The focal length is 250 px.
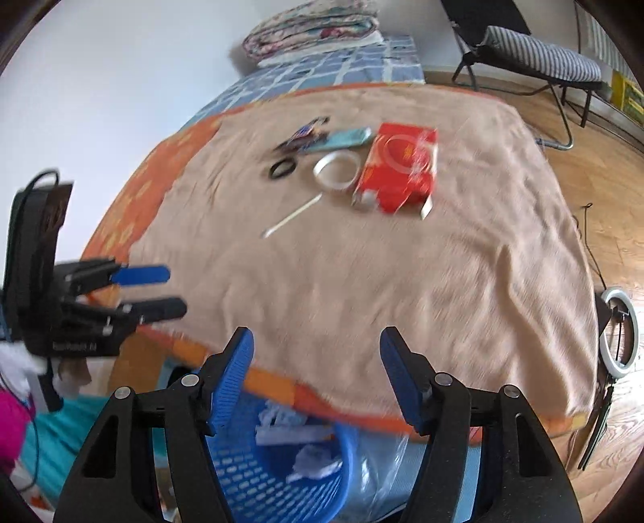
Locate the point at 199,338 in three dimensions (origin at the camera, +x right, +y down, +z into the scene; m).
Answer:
(-0.127, 0.076, 0.238)

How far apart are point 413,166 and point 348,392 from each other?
23.1 cm

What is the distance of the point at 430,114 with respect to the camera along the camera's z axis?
0.312 meters

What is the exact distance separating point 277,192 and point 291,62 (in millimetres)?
1123

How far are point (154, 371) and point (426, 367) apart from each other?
0.819 metres

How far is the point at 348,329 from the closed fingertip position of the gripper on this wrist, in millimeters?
74

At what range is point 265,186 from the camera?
0.316 m

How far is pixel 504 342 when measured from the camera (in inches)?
6.00

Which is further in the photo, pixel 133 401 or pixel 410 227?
pixel 410 227

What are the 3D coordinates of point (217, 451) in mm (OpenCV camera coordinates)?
(-159, 297, 295)

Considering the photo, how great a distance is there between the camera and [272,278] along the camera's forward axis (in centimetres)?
24.0

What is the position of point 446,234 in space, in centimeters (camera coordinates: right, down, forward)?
(12.1, -3.1, 20.9)

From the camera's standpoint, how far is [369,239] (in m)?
0.229

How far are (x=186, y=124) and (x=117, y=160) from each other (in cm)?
35.2

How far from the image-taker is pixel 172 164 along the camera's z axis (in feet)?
1.769

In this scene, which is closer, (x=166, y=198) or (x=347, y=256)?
(x=347, y=256)

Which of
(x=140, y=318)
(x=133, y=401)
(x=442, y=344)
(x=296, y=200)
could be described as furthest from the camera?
(x=296, y=200)

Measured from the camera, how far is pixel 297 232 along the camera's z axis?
0.848 feet

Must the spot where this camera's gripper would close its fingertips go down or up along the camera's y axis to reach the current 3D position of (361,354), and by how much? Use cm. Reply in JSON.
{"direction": "down", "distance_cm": 3.3}

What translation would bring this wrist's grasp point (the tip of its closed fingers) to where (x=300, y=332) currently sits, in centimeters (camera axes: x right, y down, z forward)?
(-1.5, 1.9, 7.9)

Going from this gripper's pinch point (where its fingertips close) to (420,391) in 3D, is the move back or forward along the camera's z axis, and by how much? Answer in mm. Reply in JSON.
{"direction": "back", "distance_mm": 61}

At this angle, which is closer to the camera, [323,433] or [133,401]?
[133,401]

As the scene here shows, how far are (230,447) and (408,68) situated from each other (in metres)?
1.028

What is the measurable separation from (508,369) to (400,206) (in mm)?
178

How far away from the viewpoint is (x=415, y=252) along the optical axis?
0.687 feet

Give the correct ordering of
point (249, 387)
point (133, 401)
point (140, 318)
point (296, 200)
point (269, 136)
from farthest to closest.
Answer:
point (269, 136) > point (296, 200) > point (249, 387) > point (140, 318) > point (133, 401)

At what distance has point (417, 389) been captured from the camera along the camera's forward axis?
0.070 meters
